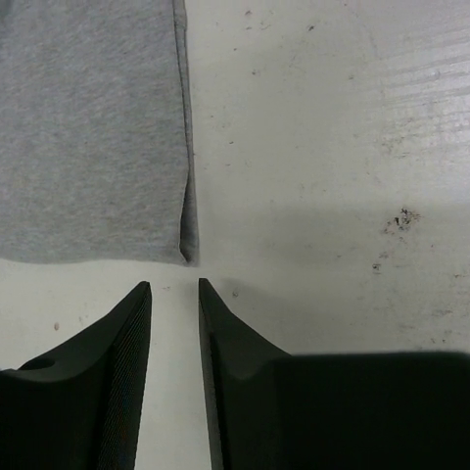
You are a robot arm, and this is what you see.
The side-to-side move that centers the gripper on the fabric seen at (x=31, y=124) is 0.087 m to the left.
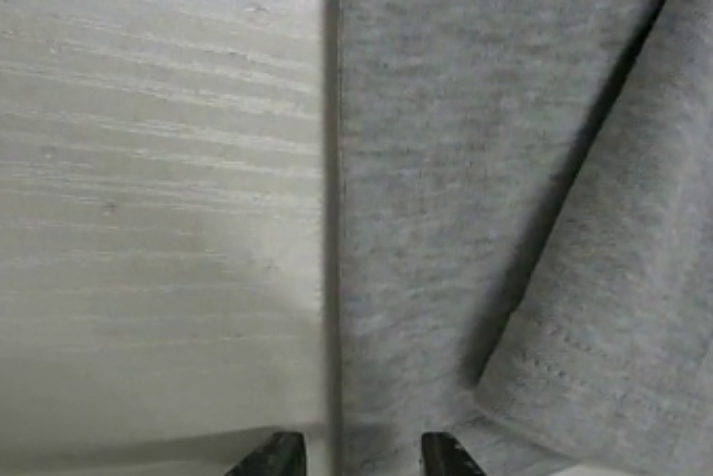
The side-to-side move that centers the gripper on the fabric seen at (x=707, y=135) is 0.071 m to the right.
